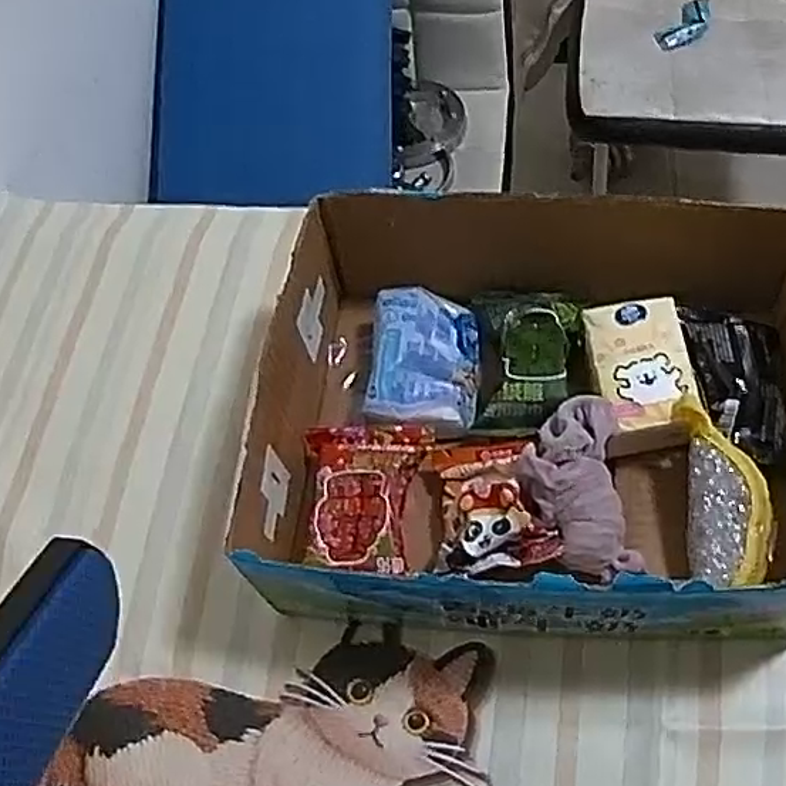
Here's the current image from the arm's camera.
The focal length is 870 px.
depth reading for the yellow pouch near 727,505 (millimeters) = 483
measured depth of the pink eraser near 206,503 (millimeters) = Not in this picture.
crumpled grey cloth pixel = 584,491
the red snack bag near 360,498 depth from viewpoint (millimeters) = 508
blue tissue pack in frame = Yes.
